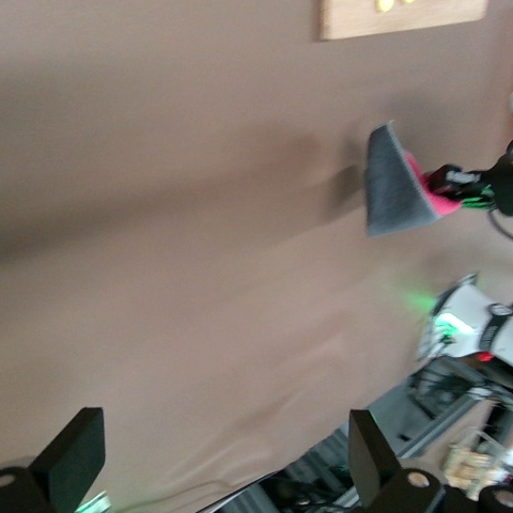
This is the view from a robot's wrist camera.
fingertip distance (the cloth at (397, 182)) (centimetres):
44.9
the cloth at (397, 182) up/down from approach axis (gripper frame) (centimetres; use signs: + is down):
-13.1
